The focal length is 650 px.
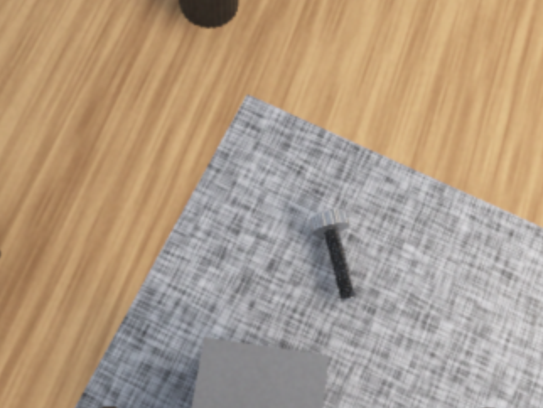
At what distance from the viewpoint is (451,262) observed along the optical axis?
12.65 inches

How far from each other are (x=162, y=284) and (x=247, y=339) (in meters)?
0.048

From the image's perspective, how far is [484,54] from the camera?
0.365 metres

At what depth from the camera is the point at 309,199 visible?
0.329 metres

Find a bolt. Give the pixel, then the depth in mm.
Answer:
(336, 248), 307 mm

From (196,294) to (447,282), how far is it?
0.404 feet

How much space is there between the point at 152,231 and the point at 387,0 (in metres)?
0.187

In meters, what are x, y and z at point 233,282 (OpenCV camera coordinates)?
(-0.018, 0.038, 0.313)

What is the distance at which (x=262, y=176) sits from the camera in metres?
0.332

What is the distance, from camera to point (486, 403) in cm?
29.9

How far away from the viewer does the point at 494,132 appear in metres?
0.348

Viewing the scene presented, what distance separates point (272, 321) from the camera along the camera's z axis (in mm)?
307

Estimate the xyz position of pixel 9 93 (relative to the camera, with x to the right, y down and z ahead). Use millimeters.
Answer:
(-133, -56, 341)

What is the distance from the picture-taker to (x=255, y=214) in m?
0.325
